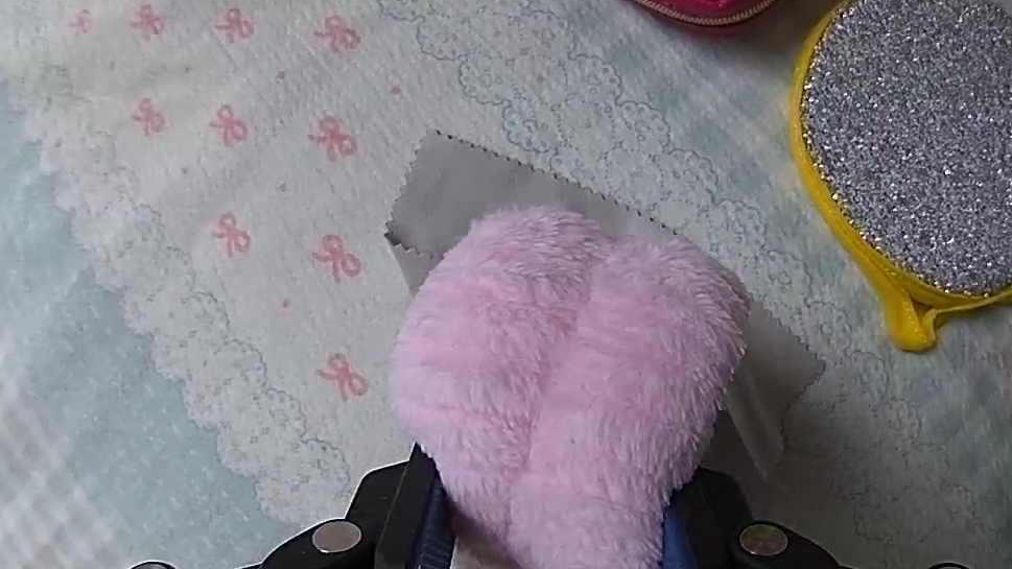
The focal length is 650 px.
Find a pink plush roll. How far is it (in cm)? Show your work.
Location: (565, 363)
Endpoints: (393, 357), (701, 456)
Size in pixels = sqrt((701 - 393)^2 + (456 - 357)^2) = 324 px
Physical size ≈ 4.8 cm
Distance from the camera = focal length * physical size / size in pixels = 650 * 4.8 / 324 = 9.6 cm
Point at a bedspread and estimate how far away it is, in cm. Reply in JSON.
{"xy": [84, 292], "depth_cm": 19.5}
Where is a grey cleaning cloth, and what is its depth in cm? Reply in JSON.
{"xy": [455, 184], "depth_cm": 19.1}
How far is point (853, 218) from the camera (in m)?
0.169
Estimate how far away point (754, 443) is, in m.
0.180
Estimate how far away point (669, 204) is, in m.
0.188
